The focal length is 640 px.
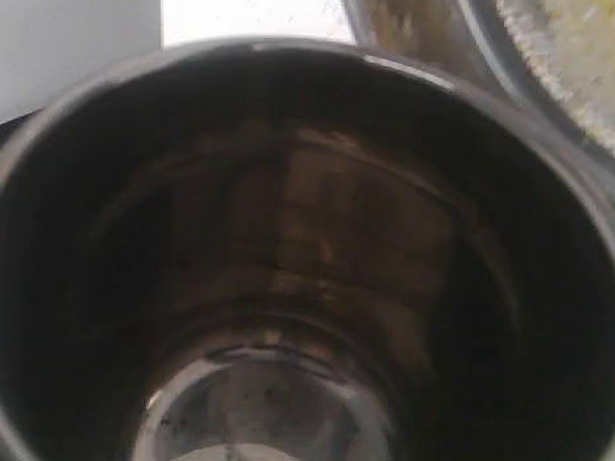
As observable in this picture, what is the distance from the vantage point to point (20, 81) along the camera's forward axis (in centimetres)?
73.0

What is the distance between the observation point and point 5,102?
0.755 m

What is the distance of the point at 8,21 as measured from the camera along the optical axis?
647 mm

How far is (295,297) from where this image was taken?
13.8cm

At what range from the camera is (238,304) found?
13.9 centimetres

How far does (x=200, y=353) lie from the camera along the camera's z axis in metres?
0.140

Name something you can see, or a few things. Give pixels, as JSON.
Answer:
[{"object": "steel cup", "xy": [290, 290]}]

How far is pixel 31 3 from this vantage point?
0.632 metres

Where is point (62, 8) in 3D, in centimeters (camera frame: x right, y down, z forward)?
(-25.8, -23.3, 64.8)

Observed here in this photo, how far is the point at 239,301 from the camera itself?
0.453ft
